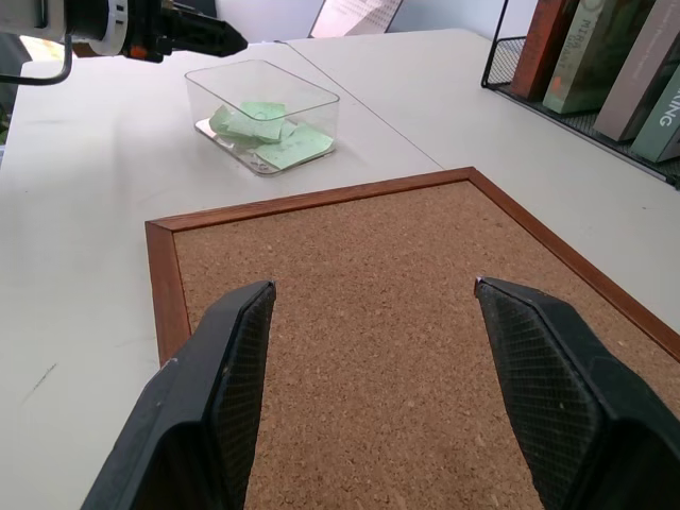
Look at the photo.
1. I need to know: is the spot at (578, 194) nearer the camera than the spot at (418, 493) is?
No.
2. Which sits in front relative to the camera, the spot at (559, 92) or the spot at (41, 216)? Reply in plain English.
Looking at the spot at (559, 92) and the spot at (41, 216), what sits nearer the lens is the spot at (41, 216).
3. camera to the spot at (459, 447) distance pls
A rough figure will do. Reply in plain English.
The distance between the camera and the spot at (459, 447) comes out to 20 cm.
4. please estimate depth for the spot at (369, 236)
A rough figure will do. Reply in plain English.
The camera sees the spot at (369, 236) at a depth of 31 cm.
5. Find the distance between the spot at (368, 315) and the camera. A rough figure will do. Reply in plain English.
The camera is separated from the spot at (368, 315) by 25 cm.
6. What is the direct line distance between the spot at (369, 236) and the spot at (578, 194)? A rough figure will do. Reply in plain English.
The direct distance between the spot at (369, 236) and the spot at (578, 194) works out to 23 cm.
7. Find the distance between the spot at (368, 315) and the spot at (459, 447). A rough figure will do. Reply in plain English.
The distance from the spot at (368, 315) to the spot at (459, 447) is 9 cm.
